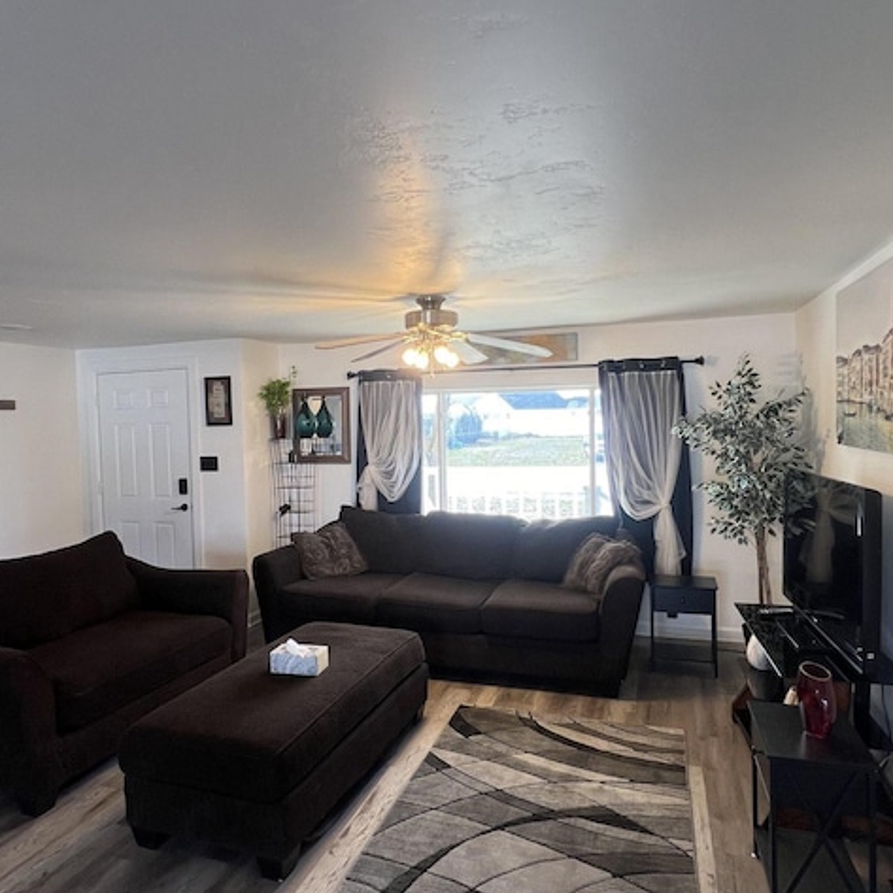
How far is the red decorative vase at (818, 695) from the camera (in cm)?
221.9
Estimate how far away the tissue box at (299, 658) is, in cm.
290.0
